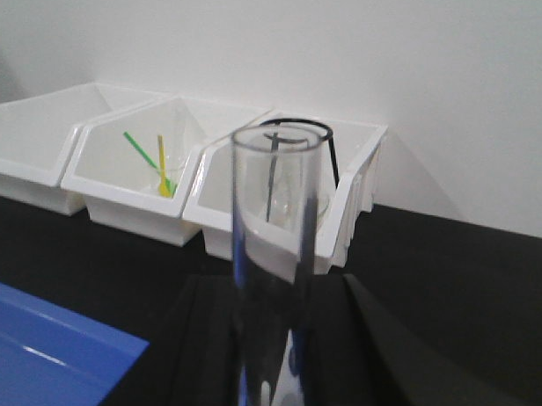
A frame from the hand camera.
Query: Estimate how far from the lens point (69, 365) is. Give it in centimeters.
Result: ~32.6 cm
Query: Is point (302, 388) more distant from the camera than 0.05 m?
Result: yes
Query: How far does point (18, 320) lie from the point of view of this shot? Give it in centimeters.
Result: ~34.1 cm
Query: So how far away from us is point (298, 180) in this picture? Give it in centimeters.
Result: ~8.9 cm
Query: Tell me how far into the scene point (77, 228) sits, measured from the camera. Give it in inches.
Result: ~20.1 in
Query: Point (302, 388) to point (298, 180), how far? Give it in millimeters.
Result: ~41 mm
